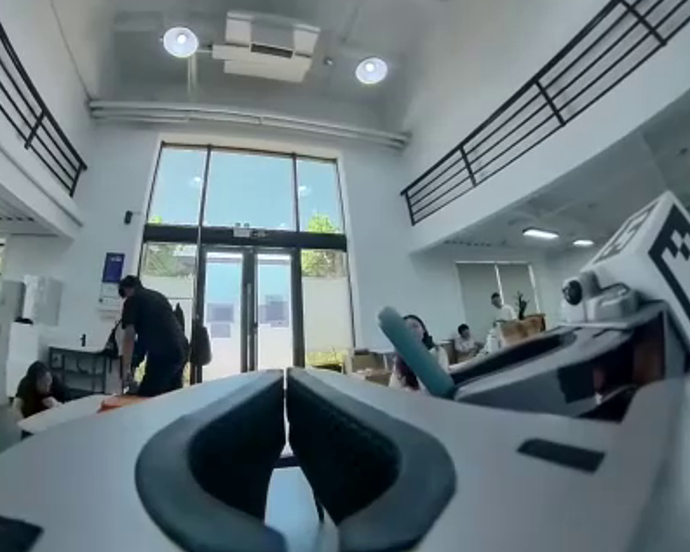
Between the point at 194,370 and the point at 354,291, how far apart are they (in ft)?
8.802

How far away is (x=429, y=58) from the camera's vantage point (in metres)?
3.935

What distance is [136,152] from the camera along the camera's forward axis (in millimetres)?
3113

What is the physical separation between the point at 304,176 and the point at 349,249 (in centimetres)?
162.6

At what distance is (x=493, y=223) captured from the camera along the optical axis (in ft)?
14.381

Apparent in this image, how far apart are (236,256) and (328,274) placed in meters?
1.539

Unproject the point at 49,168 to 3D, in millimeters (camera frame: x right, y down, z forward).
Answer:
(-3746, -1343, 1881)

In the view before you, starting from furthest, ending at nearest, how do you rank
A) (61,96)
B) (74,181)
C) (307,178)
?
(307,178), (74,181), (61,96)

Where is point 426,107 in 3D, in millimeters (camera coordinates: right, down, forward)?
(1633, -3067, 4365)

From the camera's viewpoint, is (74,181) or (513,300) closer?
(74,181)

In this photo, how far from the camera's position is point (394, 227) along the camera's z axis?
4.891 m

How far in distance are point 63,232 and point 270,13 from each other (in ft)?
15.138

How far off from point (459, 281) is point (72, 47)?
7686 mm

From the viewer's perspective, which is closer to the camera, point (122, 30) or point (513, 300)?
point (122, 30)

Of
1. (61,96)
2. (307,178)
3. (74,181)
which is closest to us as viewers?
(61,96)

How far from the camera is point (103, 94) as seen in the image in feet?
8.550

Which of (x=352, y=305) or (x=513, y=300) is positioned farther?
(x=513, y=300)

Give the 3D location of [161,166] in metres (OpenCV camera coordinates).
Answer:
(-3.064, -1.857, 3.505)

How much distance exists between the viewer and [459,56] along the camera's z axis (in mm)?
3465

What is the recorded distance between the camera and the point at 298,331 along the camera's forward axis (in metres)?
3.950

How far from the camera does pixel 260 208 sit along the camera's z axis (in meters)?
4.136

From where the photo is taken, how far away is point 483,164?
3663mm

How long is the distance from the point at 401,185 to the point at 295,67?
3008 mm
